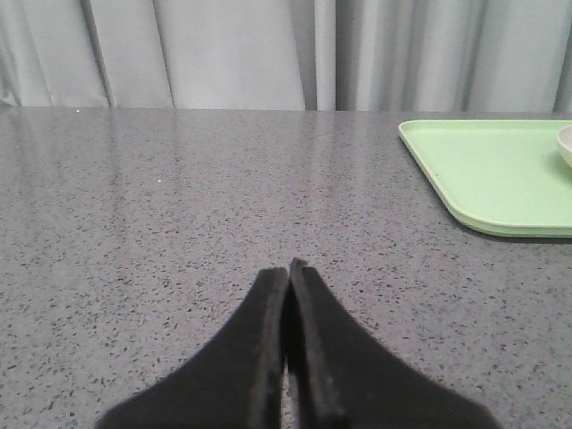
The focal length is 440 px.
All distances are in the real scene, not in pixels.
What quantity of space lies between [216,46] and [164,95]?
106mm

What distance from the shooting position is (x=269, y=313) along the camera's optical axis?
0.091 meters

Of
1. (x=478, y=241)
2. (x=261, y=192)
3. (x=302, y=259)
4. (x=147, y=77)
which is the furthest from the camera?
(x=147, y=77)

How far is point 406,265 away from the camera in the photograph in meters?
0.272

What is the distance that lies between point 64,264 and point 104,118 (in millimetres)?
366

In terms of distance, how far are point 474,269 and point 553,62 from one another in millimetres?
473

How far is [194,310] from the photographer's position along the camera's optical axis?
0.773 ft

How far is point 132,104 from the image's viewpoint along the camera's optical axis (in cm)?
64.5

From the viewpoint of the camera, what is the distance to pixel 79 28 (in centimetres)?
60.0

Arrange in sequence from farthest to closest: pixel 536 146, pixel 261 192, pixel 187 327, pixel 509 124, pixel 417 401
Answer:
pixel 509 124, pixel 536 146, pixel 261 192, pixel 187 327, pixel 417 401

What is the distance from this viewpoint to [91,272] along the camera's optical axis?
269 mm

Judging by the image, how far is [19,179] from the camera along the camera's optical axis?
406mm

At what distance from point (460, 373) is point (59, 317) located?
0.656ft

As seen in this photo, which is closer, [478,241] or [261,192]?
[478,241]

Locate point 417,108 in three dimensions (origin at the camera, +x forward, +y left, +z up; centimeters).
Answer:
(65.2, -19.4, 12.8)

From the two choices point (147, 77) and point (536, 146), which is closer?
point (536, 146)

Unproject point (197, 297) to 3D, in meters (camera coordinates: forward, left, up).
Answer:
(0.246, 0.050, -0.057)

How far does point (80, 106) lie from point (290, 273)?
24.86 inches

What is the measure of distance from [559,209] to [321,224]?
7.20 inches

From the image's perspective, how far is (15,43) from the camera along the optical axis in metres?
0.615

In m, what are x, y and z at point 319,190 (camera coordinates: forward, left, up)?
(0.377, -0.028, 0.003)

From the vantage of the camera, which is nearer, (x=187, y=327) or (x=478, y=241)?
(x=187, y=327)

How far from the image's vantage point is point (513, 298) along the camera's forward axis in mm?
243
